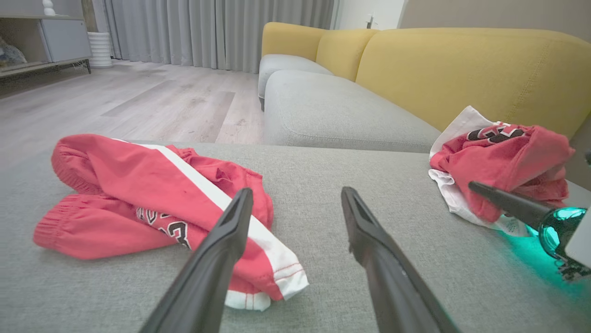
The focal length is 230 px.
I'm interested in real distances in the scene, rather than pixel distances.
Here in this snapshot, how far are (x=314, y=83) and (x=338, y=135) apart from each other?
1.712 ft

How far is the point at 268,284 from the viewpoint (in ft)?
0.475

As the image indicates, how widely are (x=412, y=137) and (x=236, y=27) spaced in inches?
128.17

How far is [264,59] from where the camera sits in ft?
6.842

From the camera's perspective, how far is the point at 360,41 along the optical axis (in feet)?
4.925

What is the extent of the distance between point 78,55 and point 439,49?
2826mm

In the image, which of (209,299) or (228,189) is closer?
(209,299)

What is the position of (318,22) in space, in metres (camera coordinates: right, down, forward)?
(0.310, -2.174, 3.127)

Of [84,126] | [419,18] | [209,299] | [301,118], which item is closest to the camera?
[209,299]

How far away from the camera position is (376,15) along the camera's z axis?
1908mm

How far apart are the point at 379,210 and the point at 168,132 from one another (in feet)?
4.257

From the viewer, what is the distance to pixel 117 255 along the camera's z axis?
0.172 metres

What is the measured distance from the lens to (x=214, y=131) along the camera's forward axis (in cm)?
132.4

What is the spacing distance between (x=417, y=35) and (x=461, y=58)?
1.175 ft

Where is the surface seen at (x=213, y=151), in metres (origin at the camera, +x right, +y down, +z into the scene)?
(-0.129, -0.039, 0.351)

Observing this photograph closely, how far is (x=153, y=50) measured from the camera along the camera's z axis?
2981 mm

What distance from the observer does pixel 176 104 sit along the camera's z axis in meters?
1.657

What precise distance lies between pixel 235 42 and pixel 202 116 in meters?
2.178

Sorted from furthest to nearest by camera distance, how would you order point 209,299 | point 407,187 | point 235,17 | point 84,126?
point 235,17 → point 84,126 → point 407,187 → point 209,299

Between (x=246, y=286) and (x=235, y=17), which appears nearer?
(x=246, y=286)

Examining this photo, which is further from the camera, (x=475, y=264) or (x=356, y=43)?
(x=356, y=43)

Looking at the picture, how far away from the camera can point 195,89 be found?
82.62 inches

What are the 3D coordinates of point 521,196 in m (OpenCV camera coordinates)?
(0.232, 0.020, 0.223)
